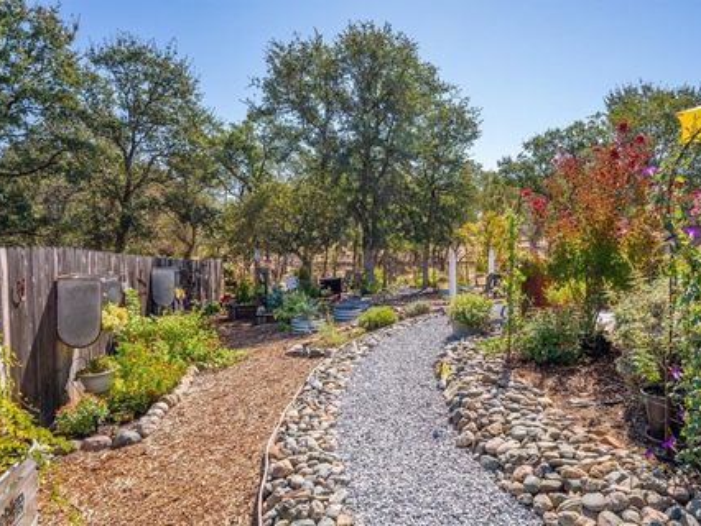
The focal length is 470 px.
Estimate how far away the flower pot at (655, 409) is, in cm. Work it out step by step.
Edge pixels: (652, 384), (662, 440)
Real size ≈ 37.6 cm
Size in pixels = √((662 − 652)² + (440 − 384)²) = 57 px
Depth = focal length × real size ÷ size in pixels = 470 × 37.6 ÷ 57 = 310.0 cm
